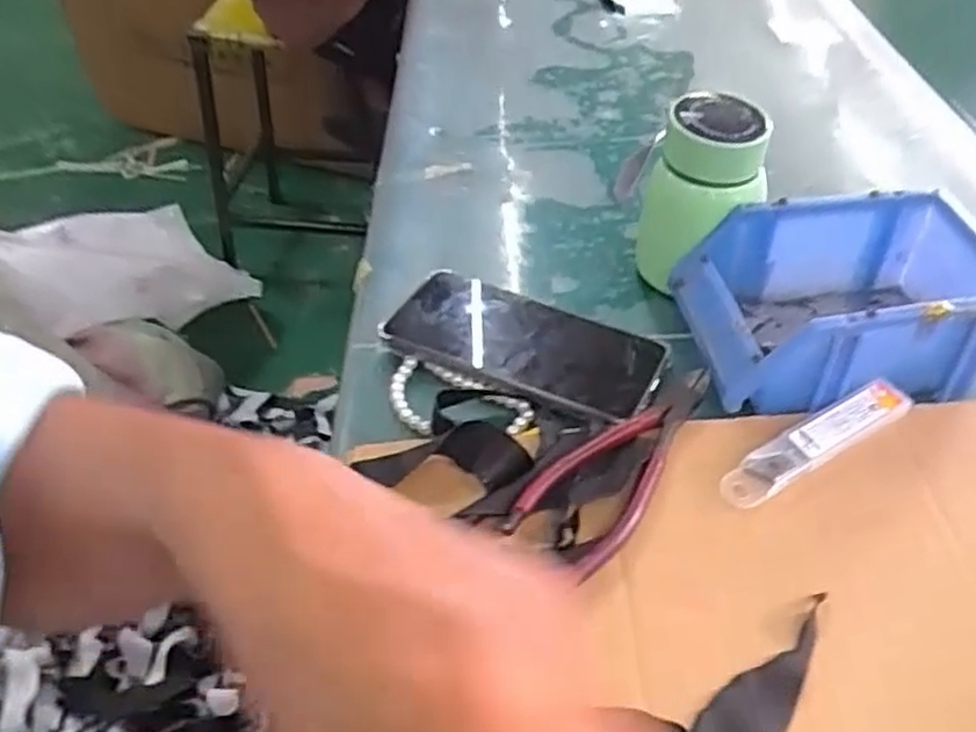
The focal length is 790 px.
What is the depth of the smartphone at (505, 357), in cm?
46.9
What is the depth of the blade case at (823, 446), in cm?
42.1
